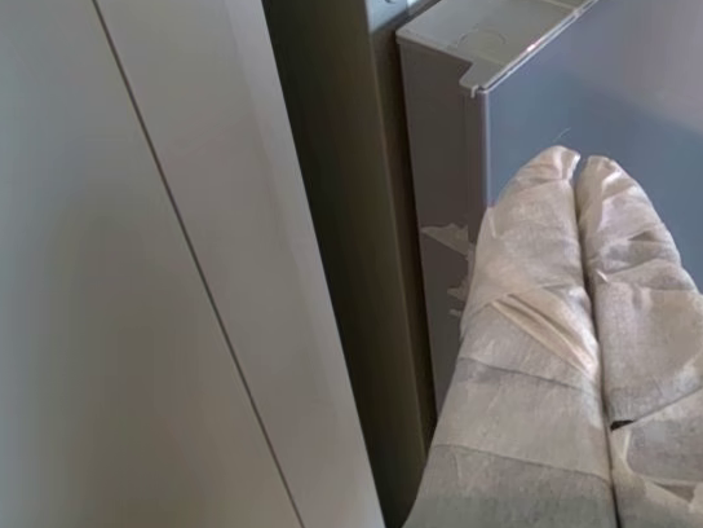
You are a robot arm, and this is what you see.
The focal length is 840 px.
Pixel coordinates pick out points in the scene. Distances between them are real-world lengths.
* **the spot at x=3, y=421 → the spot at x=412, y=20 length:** 0.241 meters
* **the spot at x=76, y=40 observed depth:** 0.295 meters
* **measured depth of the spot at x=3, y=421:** 0.353 meters
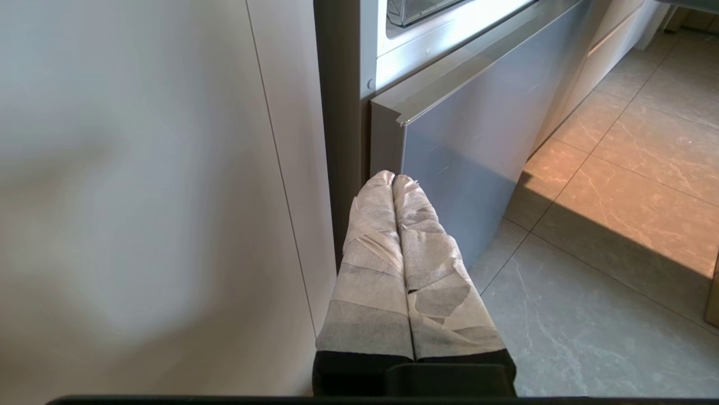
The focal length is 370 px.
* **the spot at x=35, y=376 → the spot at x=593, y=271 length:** 1.404 meters
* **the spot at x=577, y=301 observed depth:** 1.153 meters
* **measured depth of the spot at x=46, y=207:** 0.237 meters
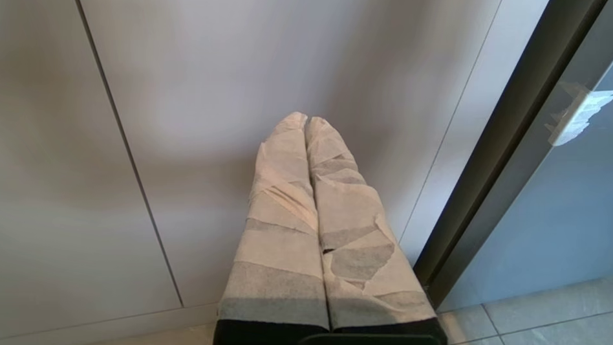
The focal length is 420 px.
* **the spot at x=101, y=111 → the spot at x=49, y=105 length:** 0.053 meters
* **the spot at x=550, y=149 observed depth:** 0.628 meters
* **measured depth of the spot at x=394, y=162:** 0.700 meters
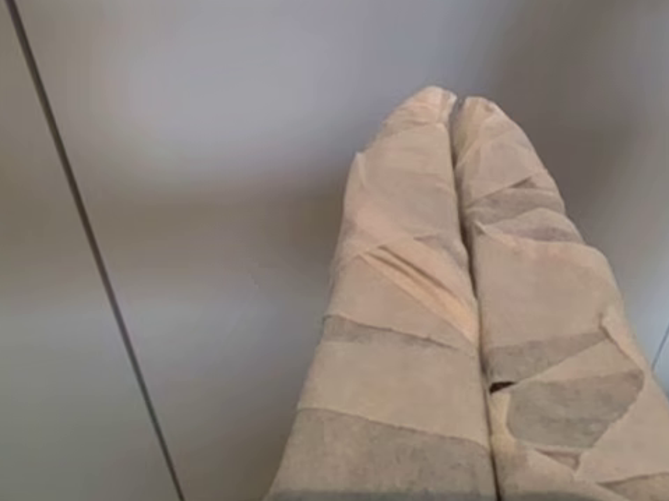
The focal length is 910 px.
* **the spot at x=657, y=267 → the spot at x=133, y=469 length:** 0.502 meters
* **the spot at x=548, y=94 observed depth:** 0.569 meters
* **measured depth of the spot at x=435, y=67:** 0.531 meters
